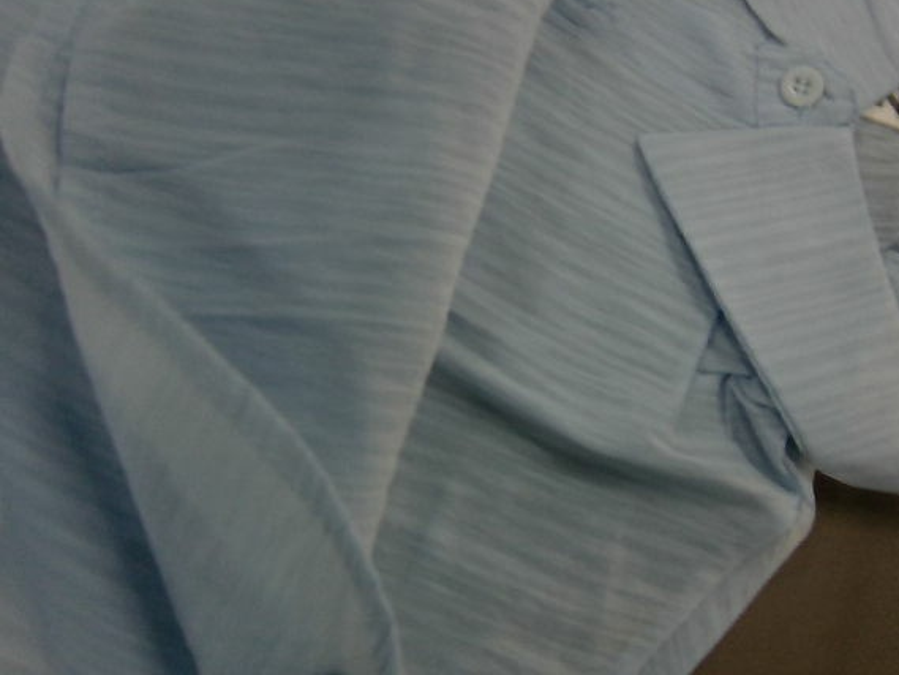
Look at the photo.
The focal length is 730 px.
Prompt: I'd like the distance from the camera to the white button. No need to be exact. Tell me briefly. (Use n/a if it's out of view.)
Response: About 21 cm.

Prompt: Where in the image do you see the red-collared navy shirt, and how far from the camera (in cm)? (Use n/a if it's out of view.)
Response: n/a

